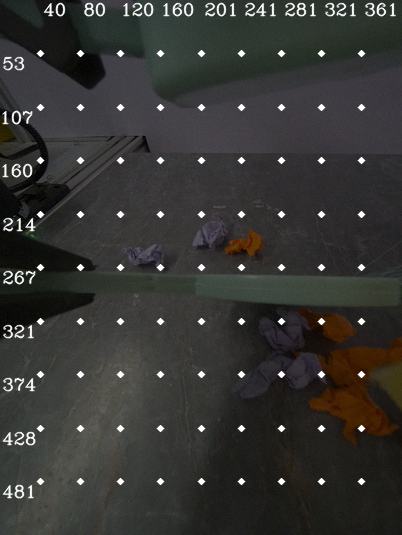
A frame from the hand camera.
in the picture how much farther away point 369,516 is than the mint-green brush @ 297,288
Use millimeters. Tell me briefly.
Something like 32 mm.
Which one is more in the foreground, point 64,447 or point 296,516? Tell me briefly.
Point 296,516 is in front.
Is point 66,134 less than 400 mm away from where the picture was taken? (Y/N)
N
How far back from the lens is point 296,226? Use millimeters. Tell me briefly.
262 mm, roughly.
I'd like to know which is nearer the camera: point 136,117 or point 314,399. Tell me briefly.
Point 314,399 is closer to the camera.
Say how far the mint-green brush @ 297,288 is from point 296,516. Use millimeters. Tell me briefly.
About 130 mm.
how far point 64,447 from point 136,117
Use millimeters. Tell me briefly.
579 mm
